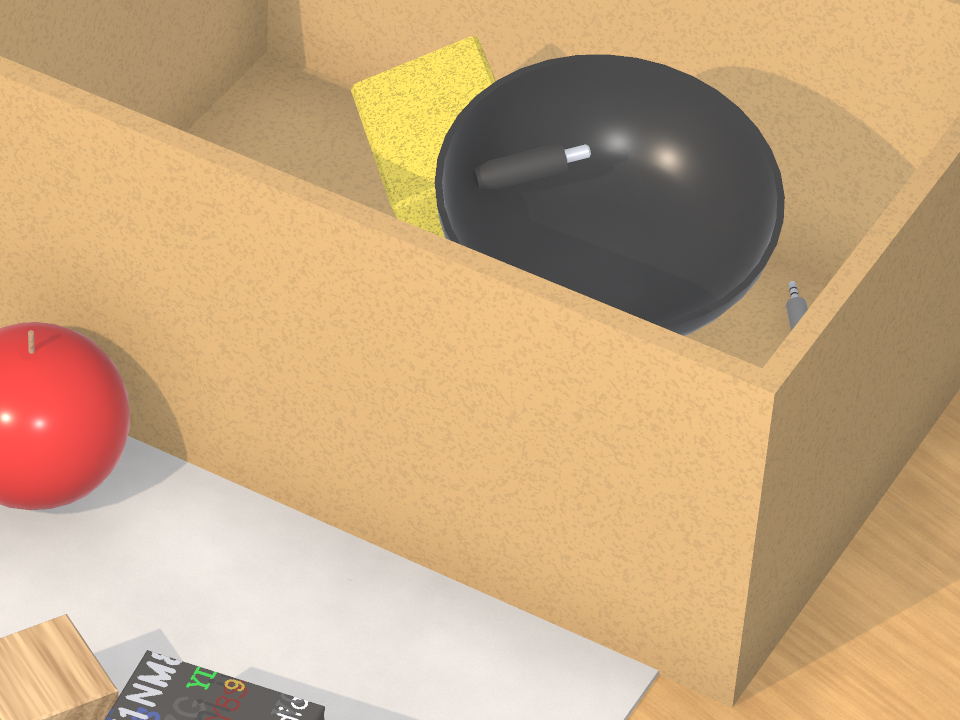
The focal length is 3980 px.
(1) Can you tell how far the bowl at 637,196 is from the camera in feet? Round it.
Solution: The bowl at 637,196 sits 5 feet from the camera.
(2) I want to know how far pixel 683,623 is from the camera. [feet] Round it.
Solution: The distance between the camera and pixel 683,623 comes out to 5 feet.
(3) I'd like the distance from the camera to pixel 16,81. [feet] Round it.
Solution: Along the camera's viewing axis, pixel 16,81 is 5 feet out.
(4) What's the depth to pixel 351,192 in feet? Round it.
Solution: The distance between the lens and pixel 351,192 is 6 feet.
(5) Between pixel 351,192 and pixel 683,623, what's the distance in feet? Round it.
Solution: The direct distance between pixel 351,192 and pixel 683,623 works out to 1 foot.
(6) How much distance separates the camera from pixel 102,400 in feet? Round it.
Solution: In this image, the depth of pixel 102,400 is roughly 5 feet.
